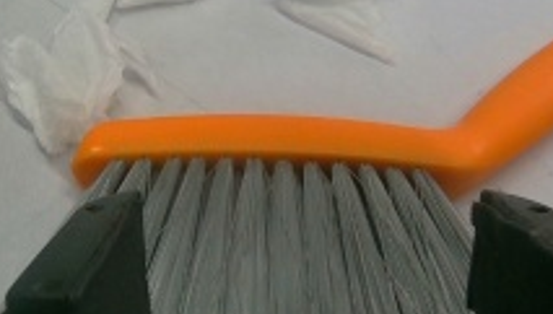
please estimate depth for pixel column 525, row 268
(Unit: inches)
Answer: It's about 3.2 in away.
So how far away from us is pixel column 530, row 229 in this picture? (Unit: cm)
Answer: Its depth is about 8.3 cm.
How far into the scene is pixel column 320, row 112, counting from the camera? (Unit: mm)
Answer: 199 mm or so.
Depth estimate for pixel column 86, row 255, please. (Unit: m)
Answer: The depth is 0.076 m.
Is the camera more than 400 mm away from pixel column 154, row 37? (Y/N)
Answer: N
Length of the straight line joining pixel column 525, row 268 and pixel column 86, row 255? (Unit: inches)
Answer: ~2.5 in
